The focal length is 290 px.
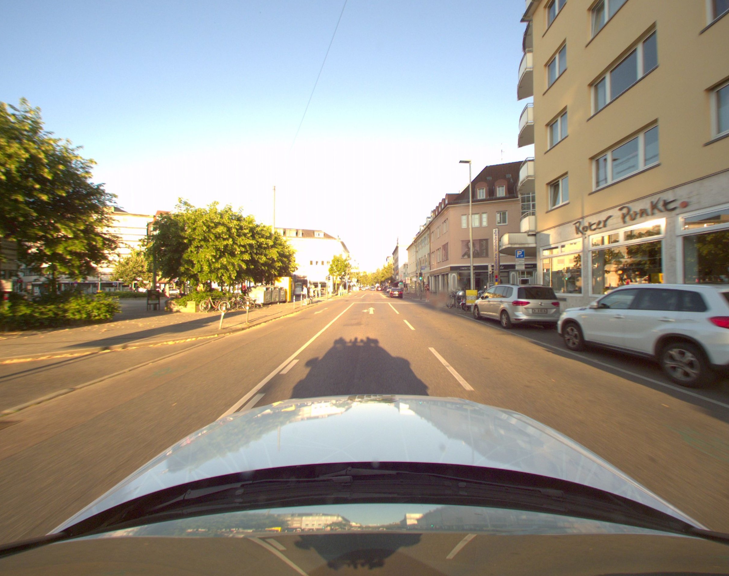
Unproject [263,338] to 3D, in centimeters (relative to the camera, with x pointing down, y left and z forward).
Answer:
(152, 308, 899)

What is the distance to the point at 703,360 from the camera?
171 inches

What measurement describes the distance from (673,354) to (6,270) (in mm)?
19017

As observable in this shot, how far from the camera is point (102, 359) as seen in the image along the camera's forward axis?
22.5 ft

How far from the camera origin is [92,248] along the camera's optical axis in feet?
39.2

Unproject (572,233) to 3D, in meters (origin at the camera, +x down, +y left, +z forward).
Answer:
(-2.48, -9.65, 13.52)

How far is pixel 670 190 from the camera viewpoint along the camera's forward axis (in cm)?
899

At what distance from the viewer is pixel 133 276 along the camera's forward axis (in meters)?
37.9

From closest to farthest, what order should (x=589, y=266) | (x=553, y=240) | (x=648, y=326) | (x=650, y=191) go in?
(x=648, y=326) < (x=650, y=191) < (x=589, y=266) < (x=553, y=240)

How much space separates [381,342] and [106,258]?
39.7ft

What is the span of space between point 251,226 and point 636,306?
22.0 metres

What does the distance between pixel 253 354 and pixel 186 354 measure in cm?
182

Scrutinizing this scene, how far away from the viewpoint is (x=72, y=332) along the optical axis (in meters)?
9.87

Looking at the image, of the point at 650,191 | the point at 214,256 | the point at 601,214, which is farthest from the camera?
the point at 214,256

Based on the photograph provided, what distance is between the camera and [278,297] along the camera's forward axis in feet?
83.2

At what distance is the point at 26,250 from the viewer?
36.7 feet

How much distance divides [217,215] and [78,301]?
8797 millimetres

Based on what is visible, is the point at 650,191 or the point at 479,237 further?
the point at 479,237

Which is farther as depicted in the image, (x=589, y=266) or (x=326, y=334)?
(x=589, y=266)

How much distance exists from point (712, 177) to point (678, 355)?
6827 mm

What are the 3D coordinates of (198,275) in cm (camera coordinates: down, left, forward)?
(-76, 998, 1783)

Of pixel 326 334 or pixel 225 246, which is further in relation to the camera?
pixel 225 246

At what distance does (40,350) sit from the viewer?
7.20 metres
